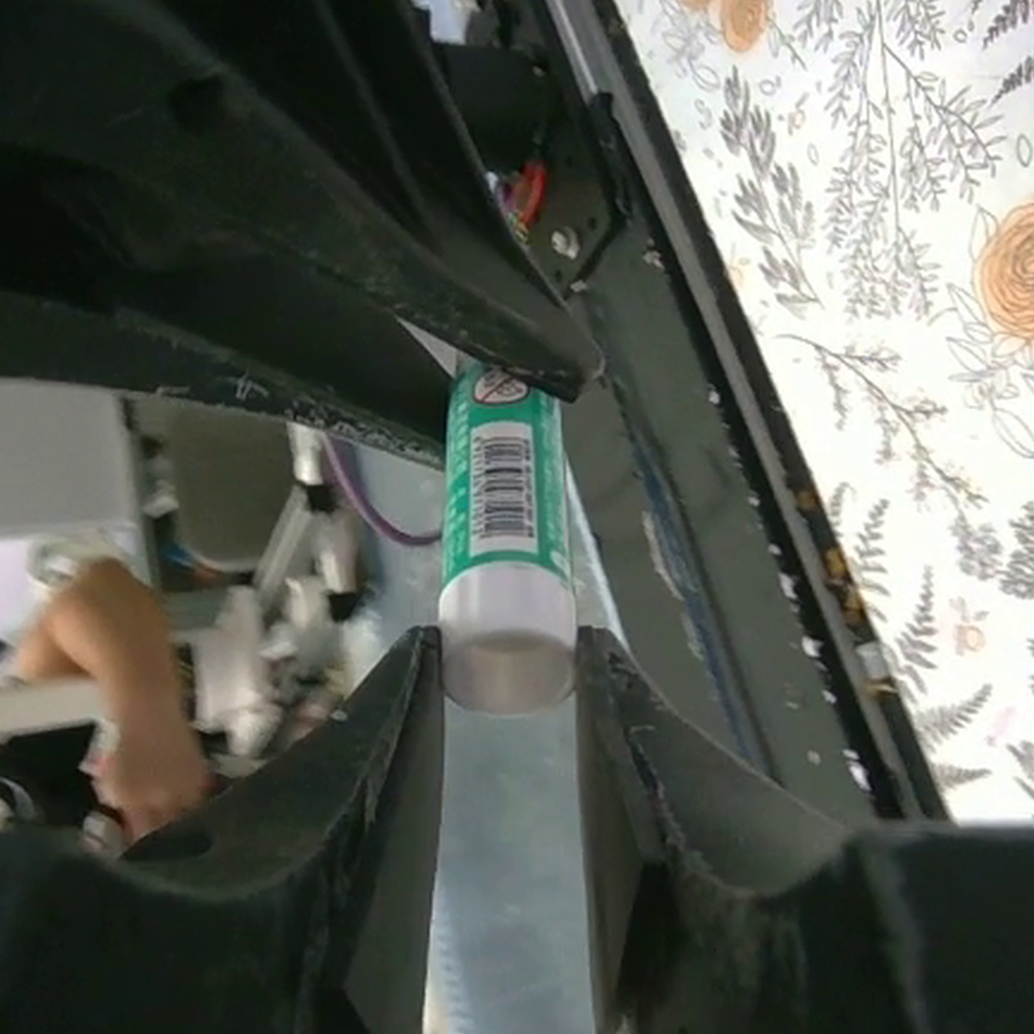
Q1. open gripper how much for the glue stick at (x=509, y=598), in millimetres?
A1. 18

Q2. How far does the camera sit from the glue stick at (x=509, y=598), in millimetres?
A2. 136

